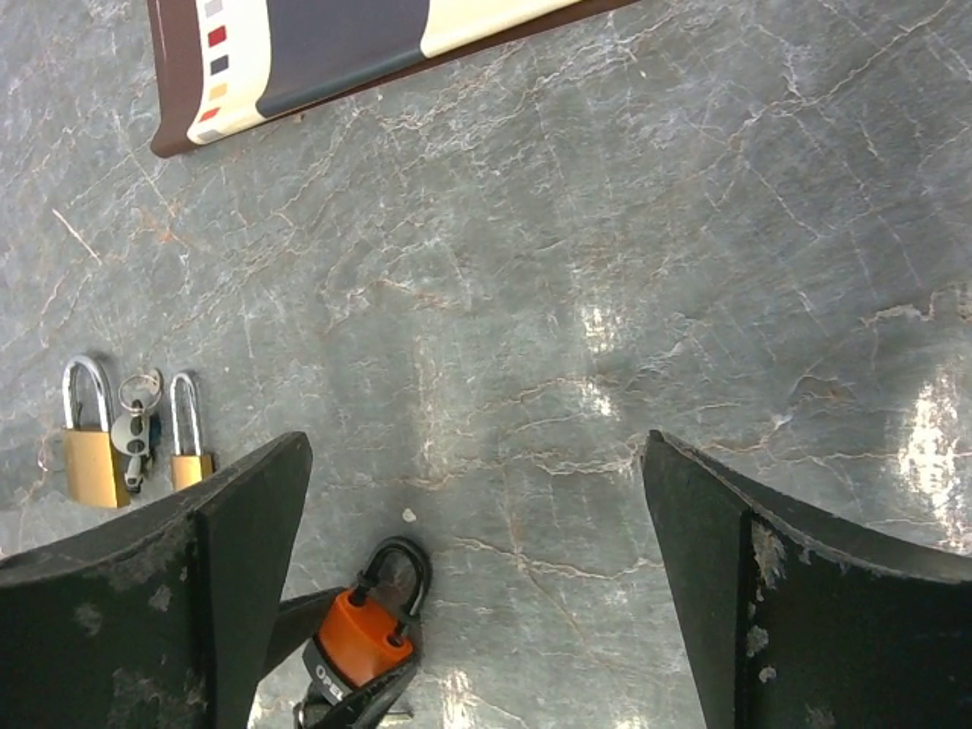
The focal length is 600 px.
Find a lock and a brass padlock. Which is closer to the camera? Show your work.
Lock: at (362, 638), depth ~ 26.0 cm
Brass padlock: at (96, 482), depth ~ 38.3 cm
Compare the depths: 26.0 < 38.3
Answer: lock
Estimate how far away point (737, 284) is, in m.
0.182
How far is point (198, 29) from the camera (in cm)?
29.8
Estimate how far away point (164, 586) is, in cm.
8.2
